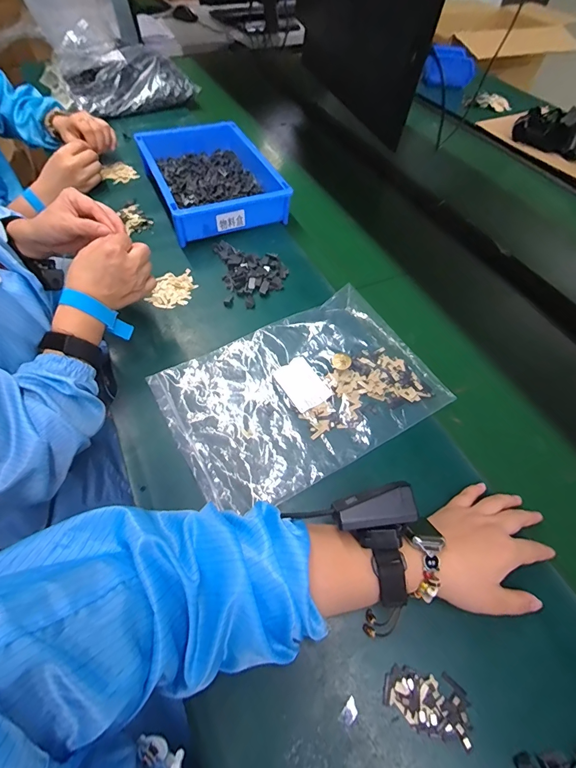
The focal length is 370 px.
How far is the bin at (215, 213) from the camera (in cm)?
71.9
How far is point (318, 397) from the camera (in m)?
0.45
